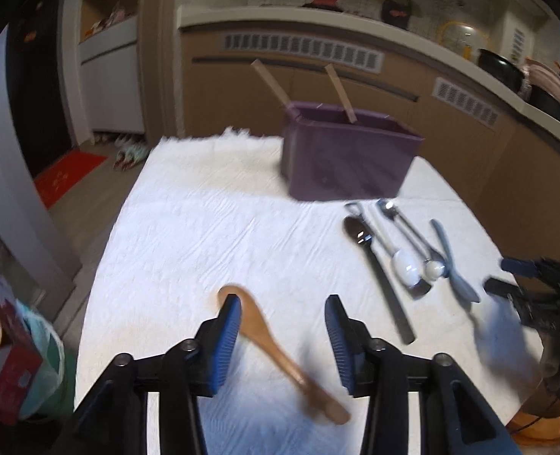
Point to a wooden spoon.
(278, 354)

Could you estimate how far pixel (172, 341) is from the camera in inches?
Roughly 6.2 inches.

Find a purple utensil holder and give the pixel.
(346, 152)

what depth is pixel (130, 147) at
I need it in inches.
Roughly 50.5 inches.

